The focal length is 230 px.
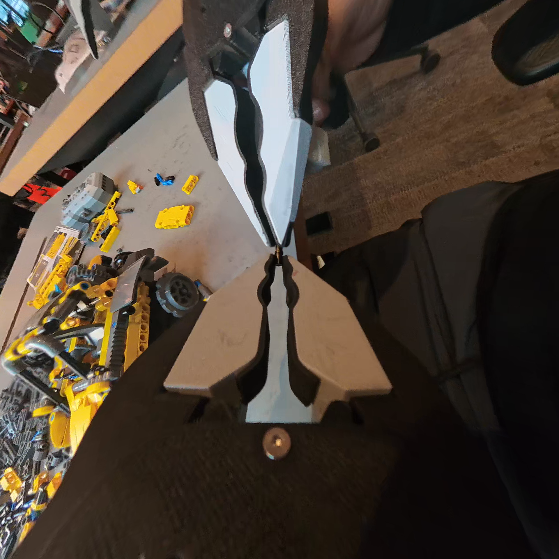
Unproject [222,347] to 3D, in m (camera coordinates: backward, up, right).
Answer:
(-0.075, -0.022, -0.018)

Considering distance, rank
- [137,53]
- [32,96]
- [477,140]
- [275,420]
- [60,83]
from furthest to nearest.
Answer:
[477,140] → [32,96] → [60,83] → [137,53] → [275,420]

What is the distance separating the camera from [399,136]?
3.068 feet

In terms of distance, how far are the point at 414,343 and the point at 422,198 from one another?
788 mm

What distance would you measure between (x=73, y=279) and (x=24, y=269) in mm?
555

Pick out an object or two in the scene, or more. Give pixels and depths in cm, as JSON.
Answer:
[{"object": "tan-topped bench", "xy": [90, 90], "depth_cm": 41.0}]

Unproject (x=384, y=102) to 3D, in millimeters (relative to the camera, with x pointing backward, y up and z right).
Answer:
(-1019, 770, 457)

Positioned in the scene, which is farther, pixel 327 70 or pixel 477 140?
pixel 477 140

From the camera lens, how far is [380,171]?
92.7 cm

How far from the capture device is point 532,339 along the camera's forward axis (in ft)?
0.418

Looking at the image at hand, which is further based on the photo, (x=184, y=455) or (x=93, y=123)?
(x=93, y=123)

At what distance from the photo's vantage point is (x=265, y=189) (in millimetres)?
130

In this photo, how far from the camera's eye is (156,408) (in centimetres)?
6.0

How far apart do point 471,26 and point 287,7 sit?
1.417m

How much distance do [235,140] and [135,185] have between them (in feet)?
0.979

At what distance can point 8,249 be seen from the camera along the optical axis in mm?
1614

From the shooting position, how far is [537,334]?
12.5 cm

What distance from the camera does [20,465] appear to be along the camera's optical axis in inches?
10.04
